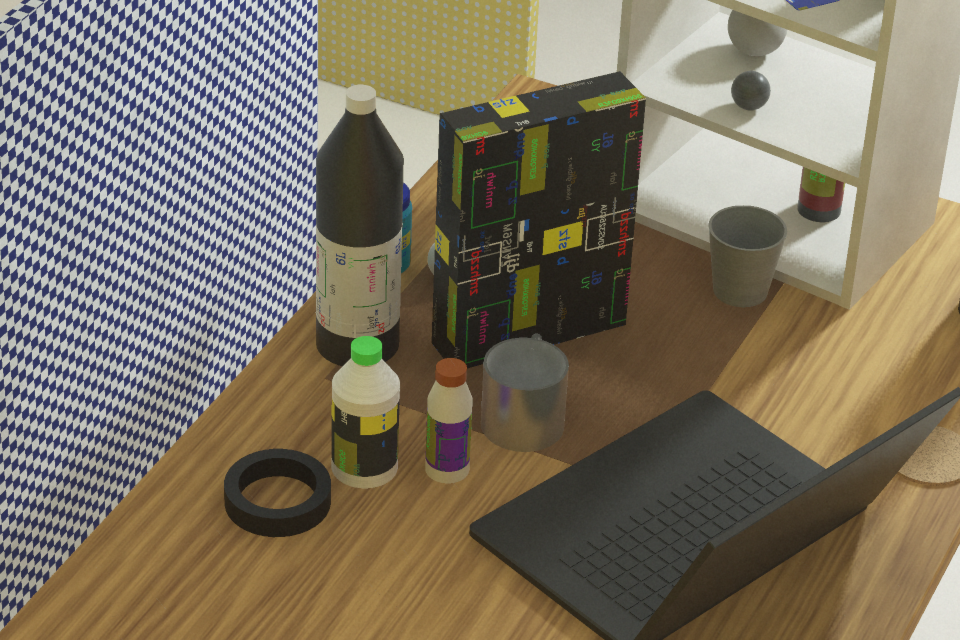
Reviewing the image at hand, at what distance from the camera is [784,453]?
269.5 cm

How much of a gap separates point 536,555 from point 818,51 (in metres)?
0.768

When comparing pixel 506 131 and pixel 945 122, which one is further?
pixel 945 122

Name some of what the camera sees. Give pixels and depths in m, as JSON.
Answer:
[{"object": "ball", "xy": [754, 34], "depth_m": 2.958}]

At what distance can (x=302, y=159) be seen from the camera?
346.4 cm

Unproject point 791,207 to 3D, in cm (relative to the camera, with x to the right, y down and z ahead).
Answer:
(35.3, -12.7, 304.0)

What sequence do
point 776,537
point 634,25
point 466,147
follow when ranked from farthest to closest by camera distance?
point 634,25, point 466,147, point 776,537

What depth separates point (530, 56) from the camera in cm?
431.0

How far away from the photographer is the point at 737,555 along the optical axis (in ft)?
7.873

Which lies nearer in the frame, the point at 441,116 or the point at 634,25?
the point at 441,116

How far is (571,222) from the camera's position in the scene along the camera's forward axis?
9.023 ft

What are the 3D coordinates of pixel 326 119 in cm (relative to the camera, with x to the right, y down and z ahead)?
(-25.3, -33.0, 442.8)

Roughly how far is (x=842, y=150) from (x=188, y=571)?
33.20 inches

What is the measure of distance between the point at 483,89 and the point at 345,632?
6.585 ft

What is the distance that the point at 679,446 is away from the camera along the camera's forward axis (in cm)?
269.7

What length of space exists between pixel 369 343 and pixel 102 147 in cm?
53.7

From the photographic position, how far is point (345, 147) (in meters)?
2.653

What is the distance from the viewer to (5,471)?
9.796 ft
